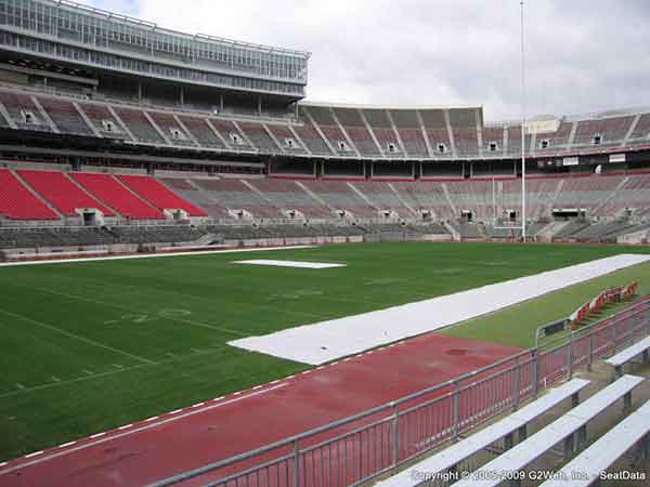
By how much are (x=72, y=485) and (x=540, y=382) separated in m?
7.76

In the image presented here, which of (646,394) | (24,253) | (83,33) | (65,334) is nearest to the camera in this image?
(646,394)

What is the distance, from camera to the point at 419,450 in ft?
23.8

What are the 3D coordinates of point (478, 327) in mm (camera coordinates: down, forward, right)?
(2398, 15305, 4378)

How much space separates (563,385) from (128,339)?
35.5ft

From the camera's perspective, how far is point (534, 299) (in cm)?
1977

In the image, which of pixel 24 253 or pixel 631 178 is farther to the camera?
pixel 631 178

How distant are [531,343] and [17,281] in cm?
2391

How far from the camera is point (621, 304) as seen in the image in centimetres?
1806

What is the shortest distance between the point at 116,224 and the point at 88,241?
197 inches

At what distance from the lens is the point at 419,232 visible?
6750cm

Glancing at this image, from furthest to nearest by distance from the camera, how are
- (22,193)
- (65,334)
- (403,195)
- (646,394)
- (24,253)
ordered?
1. (403,195)
2. (22,193)
3. (24,253)
4. (65,334)
5. (646,394)

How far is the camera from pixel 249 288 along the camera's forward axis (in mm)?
23516

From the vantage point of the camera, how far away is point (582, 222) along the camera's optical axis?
63.3 m

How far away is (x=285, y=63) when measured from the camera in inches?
2982

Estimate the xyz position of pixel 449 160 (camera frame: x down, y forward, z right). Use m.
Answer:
(-12.27, 79.31, 18.36)

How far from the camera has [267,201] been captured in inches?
2601

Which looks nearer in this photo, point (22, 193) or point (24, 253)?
point (24, 253)

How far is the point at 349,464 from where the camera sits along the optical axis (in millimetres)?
6930

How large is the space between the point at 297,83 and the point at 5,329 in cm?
6681

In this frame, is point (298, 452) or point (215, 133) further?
point (215, 133)

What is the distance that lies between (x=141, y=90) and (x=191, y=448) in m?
69.5

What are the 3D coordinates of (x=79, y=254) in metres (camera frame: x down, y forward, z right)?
(0.89, 42.12, -19.29)
